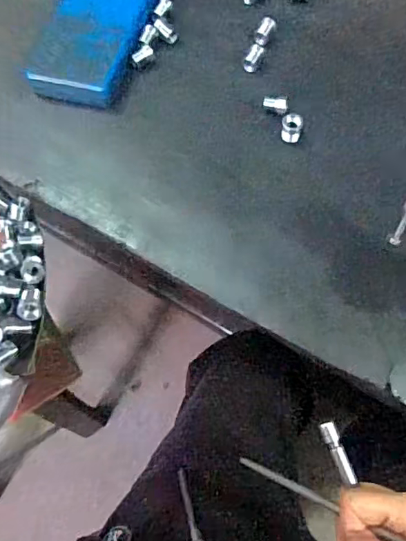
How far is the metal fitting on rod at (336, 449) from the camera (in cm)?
34.0
